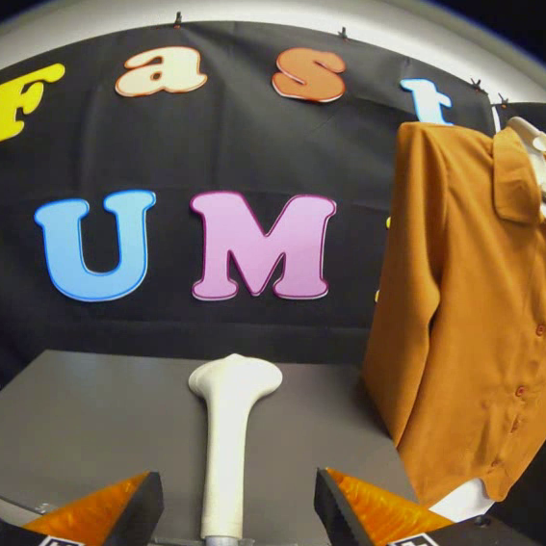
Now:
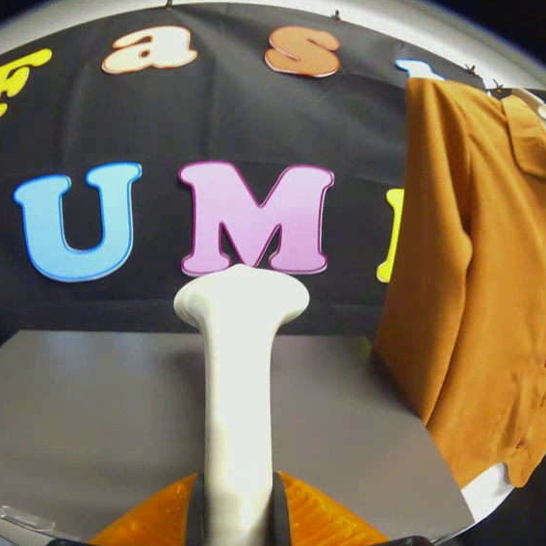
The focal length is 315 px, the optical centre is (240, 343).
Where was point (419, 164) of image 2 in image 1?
[399, 215]
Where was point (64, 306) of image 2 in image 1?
[82, 324]
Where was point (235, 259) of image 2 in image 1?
[242, 285]
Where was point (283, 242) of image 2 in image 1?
[287, 269]
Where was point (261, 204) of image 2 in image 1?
[267, 233]
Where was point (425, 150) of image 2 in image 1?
[404, 208]
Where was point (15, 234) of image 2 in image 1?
[37, 254]
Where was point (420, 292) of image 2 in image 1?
[392, 334]
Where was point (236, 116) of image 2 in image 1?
[244, 146]
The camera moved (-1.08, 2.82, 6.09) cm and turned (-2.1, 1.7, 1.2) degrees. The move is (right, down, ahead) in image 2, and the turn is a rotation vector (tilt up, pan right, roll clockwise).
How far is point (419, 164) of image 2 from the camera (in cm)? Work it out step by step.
Same point in image 1: (399, 215)
Lens distortion: too large to triangulate
Estimated depth: about 19.8 cm
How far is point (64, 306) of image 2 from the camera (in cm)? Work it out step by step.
Same point in image 1: (82, 324)
Lens distortion: too large to triangulate
Estimated depth: about 70.2 cm
